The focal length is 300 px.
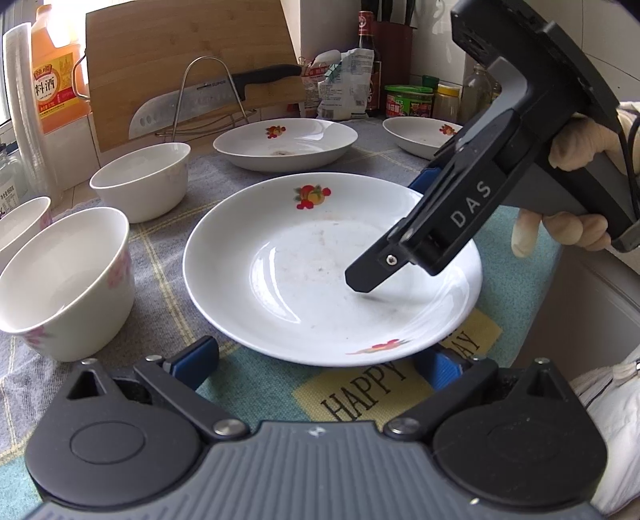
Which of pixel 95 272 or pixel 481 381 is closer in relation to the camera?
pixel 481 381

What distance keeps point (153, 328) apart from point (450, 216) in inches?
6.62

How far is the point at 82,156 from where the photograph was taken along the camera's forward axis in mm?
350

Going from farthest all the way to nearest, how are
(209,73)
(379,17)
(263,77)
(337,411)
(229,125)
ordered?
(379,17)
(229,125)
(263,77)
(209,73)
(337,411)

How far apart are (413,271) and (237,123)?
435 mm

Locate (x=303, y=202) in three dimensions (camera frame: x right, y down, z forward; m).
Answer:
(-0.011, -0.055, 0.241)

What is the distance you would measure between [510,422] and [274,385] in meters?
0.11

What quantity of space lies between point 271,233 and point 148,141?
1.062ft

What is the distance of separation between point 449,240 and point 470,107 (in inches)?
23.32

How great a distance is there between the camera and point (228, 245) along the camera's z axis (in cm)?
19.1

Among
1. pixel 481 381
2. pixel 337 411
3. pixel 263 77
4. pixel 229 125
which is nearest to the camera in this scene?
pixel 481 381

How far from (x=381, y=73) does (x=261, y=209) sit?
52.2 cm

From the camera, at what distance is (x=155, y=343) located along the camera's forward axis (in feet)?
0.49

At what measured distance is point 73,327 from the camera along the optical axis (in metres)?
0.11

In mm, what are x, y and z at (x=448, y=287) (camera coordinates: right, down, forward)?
(77, 10, 162)

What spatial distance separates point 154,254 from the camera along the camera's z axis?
0.700ft

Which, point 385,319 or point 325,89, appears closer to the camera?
point 385,319

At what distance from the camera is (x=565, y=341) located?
0.46m

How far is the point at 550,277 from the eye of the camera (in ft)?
0.65

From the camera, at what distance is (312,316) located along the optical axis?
16.3 cm

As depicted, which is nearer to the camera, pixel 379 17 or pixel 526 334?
pixel 526 334

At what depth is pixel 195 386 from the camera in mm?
107

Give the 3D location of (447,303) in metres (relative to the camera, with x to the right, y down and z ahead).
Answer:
(0.070, 0.019, 0.148)
